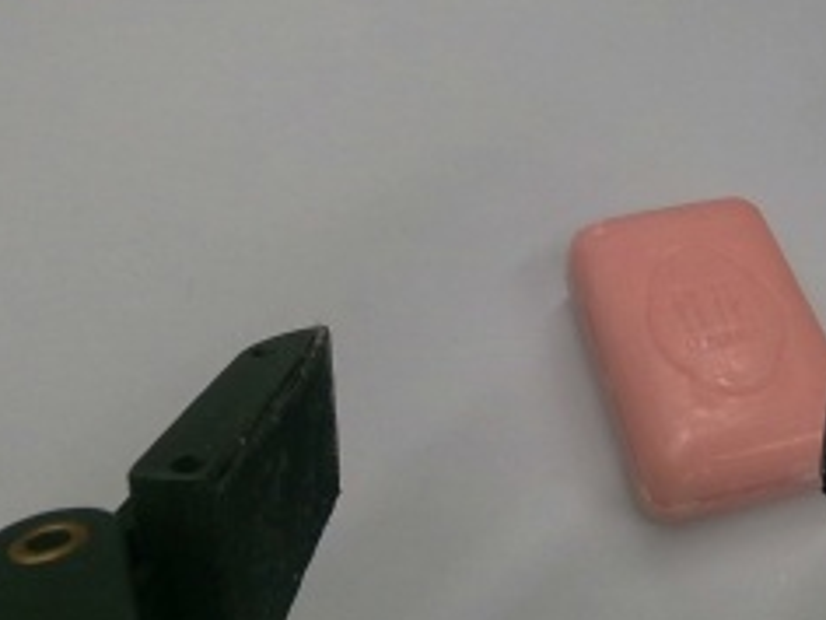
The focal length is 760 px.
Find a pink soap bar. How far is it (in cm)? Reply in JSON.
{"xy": [708, 341], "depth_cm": 17.8}
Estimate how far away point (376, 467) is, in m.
0.192
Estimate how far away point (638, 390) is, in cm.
17.5
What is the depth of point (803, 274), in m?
0.220
